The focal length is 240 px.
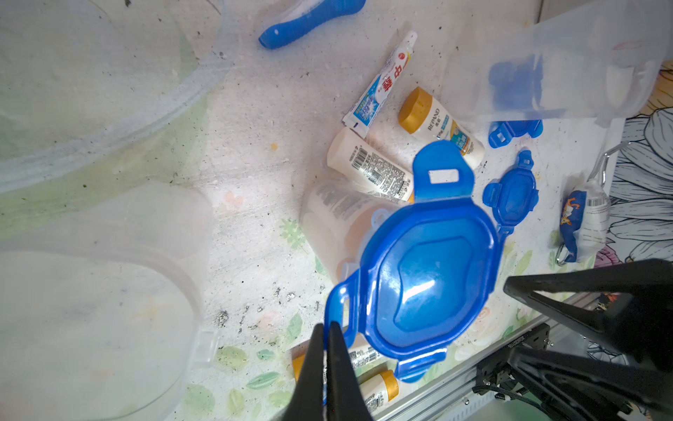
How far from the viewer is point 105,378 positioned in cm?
20.6

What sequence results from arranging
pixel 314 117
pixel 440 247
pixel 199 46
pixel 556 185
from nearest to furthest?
pixel 440 247 < pixel 199 46 < pixel 314 117 < pixel 556 185

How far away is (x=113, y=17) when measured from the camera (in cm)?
16.0

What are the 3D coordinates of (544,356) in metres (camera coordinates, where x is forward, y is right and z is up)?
(0.136, 0.124, -0.082)

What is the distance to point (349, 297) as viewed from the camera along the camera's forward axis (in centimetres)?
10.4

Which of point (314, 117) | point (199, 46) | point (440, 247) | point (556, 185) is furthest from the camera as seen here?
point (556, 185)

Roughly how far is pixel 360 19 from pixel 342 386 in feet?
0.853

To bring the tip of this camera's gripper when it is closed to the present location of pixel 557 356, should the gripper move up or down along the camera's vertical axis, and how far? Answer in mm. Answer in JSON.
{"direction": "down", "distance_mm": 31}

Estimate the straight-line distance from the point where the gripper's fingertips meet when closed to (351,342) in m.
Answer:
0.017

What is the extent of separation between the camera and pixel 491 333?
0.423 meters

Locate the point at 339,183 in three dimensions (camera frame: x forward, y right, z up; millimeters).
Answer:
(227, 10, 18)

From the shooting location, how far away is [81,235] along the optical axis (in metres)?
0.178

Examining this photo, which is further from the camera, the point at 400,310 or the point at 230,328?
the point at 230,328

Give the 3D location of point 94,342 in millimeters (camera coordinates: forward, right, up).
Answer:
(197, -195, -108)

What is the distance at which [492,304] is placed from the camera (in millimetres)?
403

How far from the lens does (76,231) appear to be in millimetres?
177

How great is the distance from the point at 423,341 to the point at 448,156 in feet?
0.307

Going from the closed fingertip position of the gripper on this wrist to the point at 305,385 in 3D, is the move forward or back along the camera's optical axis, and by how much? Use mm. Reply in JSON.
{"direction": "back", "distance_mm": 30}

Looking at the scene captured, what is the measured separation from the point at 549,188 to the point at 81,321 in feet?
2.003

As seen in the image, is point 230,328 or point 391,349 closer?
point 391,349

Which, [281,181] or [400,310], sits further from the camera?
[281,181]

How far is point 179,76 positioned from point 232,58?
0.042m

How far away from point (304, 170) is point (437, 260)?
0.488 feet

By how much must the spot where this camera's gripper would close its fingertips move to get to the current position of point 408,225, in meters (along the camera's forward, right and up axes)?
(0.010, 0.035, 0.042)

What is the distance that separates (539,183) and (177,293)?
0.515 m

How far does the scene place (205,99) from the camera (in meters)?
0.189

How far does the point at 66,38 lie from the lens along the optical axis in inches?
6.05
